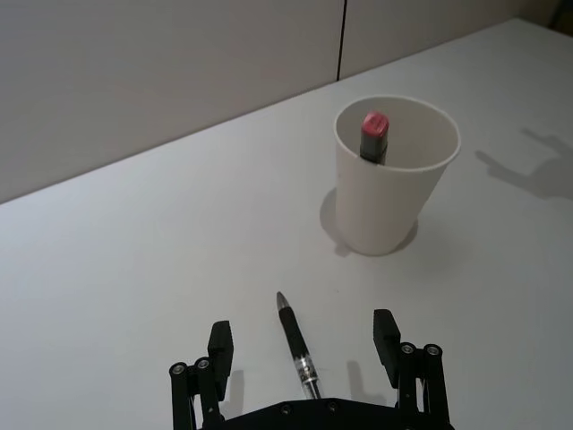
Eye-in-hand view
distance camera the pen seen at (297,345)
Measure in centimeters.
28.1
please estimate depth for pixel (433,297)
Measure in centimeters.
31.2
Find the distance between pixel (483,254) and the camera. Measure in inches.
13.6
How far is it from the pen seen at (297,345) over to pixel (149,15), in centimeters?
32.1
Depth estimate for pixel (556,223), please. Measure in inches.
15.0
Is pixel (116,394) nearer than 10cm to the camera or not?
No.
